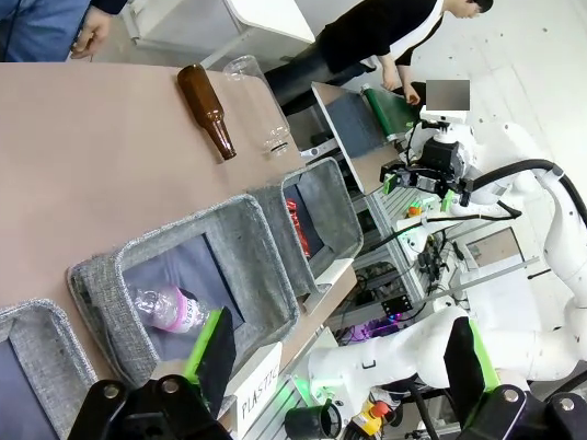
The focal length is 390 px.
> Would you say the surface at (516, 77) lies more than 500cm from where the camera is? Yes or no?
No.
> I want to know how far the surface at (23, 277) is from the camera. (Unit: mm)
Approx. 382mm.
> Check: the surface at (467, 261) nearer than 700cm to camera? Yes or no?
Yes.
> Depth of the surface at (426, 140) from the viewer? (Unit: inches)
Approx. 25.3in.
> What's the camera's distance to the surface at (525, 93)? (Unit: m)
Approx. 3.064m.
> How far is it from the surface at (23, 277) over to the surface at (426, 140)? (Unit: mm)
Approx. 632mm.
